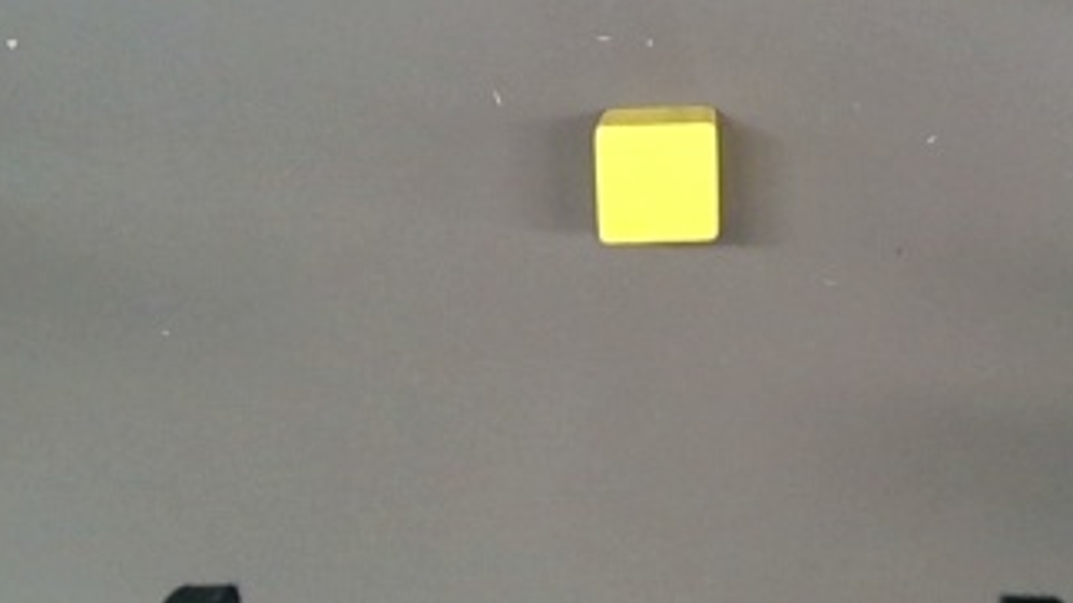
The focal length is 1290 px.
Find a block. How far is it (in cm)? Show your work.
Pixel: (660, 180)
Edge pixels: (594, 177), (723, 177)
Size in the image = 723 - 594 = 129 px
Physical size ≈ 5.2 cm
Distance from the camera = focal length * physical size / size in the image = 1290 * 5.2 / 129 = 52.0 cm
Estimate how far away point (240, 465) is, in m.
0.601
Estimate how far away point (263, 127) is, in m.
0.572
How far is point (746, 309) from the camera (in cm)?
58.0
